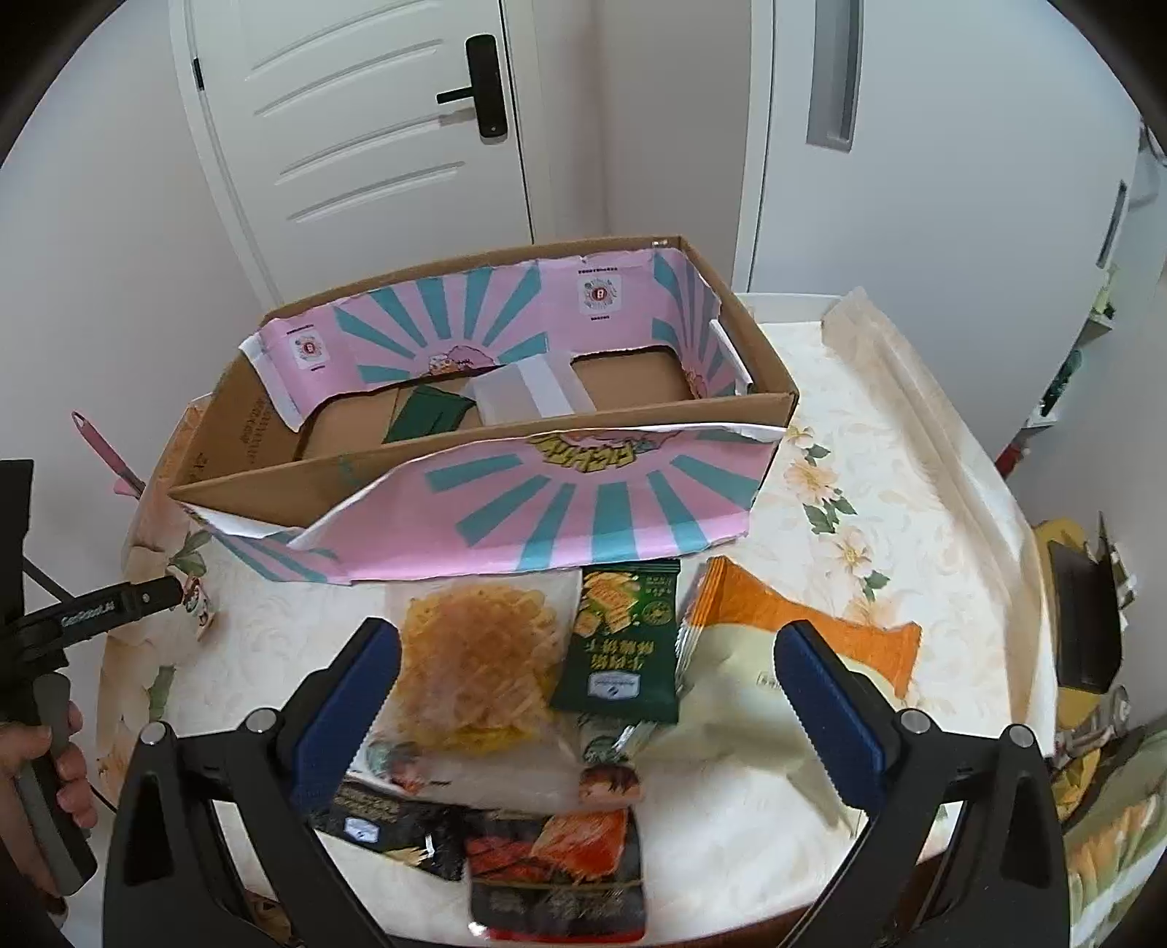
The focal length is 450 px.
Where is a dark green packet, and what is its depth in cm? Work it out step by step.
Position in the image: (621, 650)
Endpoints: (569, 639), (676, 641)
Apparent span = √((676 - 569)² + (641 - 639)²) = 107 px
Physical span ≈ 4.8 cm
Depth = focal length · physical span / apparent span = 450 · 4.8 / 107 = 20.2 cm
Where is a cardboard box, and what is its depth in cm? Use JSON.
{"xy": [269, 475], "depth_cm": 15.8}
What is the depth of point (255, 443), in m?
0.24
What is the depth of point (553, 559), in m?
0.23
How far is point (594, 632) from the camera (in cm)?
19.7
